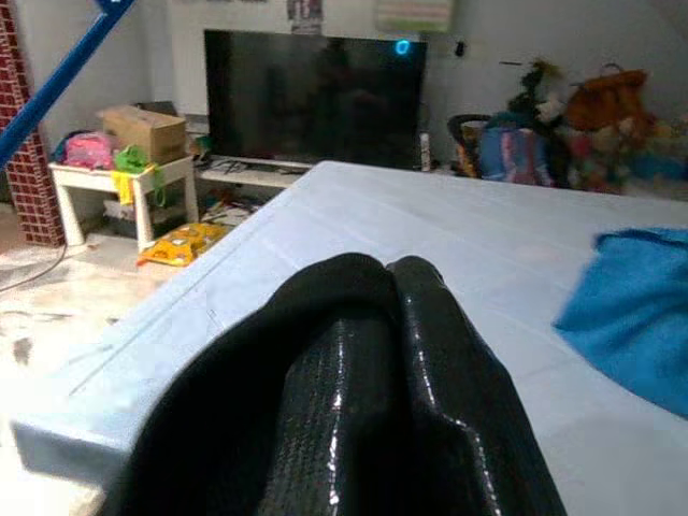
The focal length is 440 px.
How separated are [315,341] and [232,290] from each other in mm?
358

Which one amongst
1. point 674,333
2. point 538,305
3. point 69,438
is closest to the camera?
point 69,438

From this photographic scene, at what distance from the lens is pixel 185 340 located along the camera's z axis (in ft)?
1.093

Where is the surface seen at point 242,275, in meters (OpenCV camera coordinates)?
(-0.101, 0.022, 0.435)

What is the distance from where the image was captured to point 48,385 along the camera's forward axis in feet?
0.920

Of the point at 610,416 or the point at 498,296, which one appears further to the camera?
the point at 498,296

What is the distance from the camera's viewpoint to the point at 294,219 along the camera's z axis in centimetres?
58.8

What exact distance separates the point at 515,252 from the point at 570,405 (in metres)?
0.263

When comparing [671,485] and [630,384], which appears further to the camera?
[630,384]

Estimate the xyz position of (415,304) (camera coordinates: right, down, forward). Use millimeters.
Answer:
(12, 8, 71)

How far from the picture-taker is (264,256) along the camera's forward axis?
480 mm

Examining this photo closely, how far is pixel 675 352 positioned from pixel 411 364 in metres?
0.330

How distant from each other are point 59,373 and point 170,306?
0.099 m

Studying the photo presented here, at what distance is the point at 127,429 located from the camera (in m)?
0.253

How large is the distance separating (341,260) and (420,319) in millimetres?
19

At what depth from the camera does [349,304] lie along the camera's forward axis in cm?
6.7

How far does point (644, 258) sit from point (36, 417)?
43.2cm

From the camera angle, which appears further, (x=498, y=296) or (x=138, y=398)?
(x=498, y=296)

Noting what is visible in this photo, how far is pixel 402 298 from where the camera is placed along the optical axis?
0.244 feet

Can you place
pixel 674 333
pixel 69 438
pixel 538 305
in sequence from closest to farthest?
pixel 69 438 → pixel 674 333 → pixel 538 305

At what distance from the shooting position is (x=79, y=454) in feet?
0.812

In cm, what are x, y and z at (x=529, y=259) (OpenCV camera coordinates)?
(21.9, 0.7, 51.3)

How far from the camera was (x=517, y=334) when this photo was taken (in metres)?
0.369
